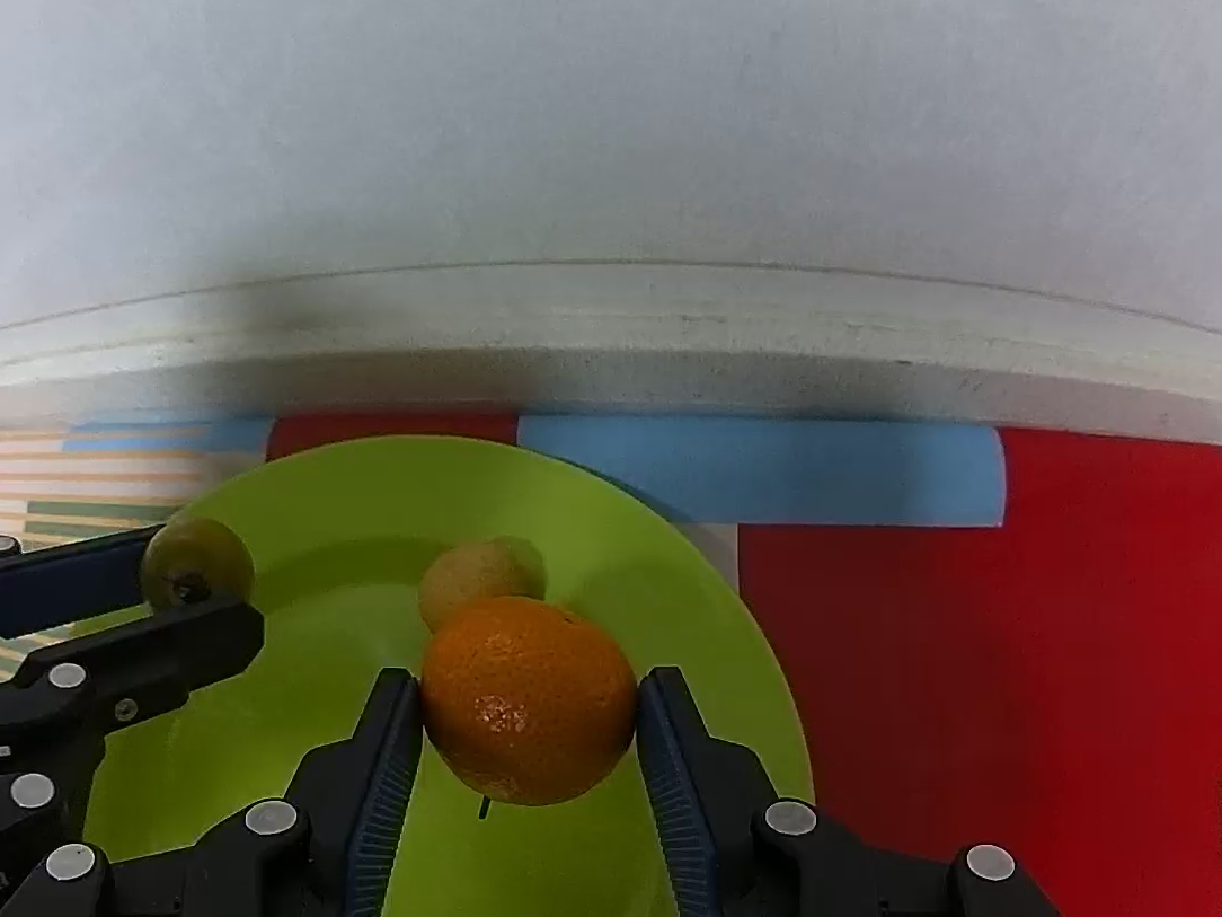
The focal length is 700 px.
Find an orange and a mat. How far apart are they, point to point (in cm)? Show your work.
Orange: at (531, 701), depth ≈ 10.4 cm
Mat: at (971, 717), depth ≈ 15.6 cm
Difference across the image ≈ 12.4 cm
Depth difference = 15.6 - 10.4 = 5.2 cm
Total distance = √(difference across the image² + depth difference²) = √(12.4² + 5.2²) = 13.4 cm
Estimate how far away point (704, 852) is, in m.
0.071
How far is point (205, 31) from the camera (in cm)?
13.1
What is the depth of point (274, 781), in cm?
16.9
